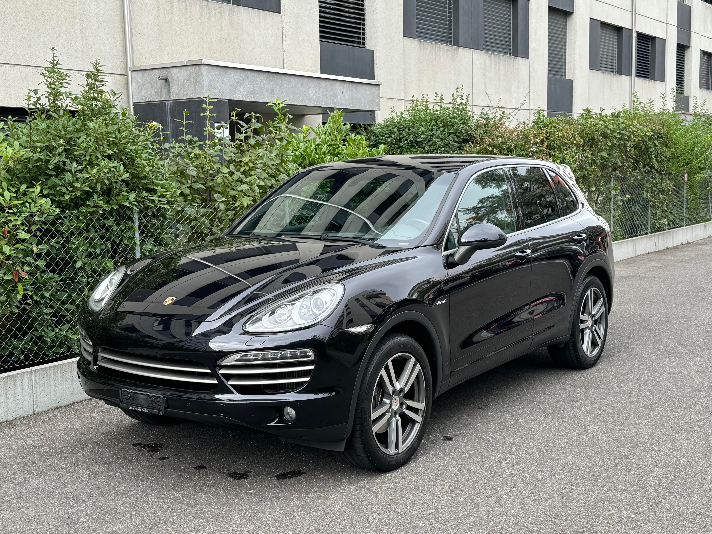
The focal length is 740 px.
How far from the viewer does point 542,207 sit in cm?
579

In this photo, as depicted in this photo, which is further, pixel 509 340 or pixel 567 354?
pixel 567 354

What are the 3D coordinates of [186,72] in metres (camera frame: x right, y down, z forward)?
(-2.65, -3.04, 11.59)

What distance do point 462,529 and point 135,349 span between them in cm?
188

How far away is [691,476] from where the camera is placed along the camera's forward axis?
402 cm

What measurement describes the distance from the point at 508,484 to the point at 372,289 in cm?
127

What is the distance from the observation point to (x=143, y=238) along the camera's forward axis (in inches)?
254

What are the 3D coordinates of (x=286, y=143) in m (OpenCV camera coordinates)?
(-0.78, -1.39, 8.31)

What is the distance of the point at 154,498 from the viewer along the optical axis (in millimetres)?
3834

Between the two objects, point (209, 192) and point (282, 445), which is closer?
point (282, 445)

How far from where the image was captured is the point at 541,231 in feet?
18.3

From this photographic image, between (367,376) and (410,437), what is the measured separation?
620 millimetres

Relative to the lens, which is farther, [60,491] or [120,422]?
[120,422]

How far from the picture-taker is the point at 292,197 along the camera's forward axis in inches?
213

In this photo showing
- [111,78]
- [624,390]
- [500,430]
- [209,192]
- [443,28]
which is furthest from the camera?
[443,28]

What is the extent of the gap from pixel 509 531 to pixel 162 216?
4299 mm

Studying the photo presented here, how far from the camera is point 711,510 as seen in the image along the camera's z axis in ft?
11.8

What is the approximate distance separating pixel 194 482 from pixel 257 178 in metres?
4.04

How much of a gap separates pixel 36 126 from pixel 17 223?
1.11m

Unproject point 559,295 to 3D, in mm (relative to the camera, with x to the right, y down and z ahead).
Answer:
(1580, 221, 5742)

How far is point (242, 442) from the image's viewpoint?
4652 millimetres

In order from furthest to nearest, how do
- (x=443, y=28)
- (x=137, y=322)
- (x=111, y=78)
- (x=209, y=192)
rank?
(x=443, y=28)
(x=111, y=78)
(x=209, y=192)
(x=137, y=322)

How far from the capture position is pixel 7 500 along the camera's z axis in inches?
152
